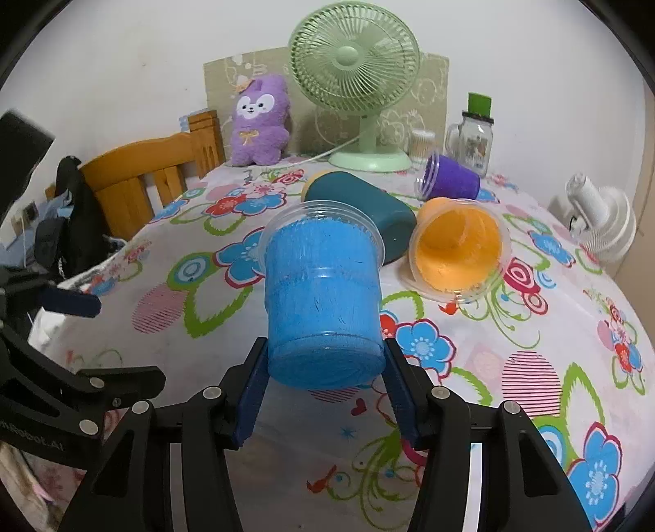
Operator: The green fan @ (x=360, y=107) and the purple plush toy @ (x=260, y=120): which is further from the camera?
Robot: The purple plush toy
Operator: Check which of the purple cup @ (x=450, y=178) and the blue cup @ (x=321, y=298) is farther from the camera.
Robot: The purple cup
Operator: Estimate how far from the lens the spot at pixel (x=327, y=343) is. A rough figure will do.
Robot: Approx. 9 cm
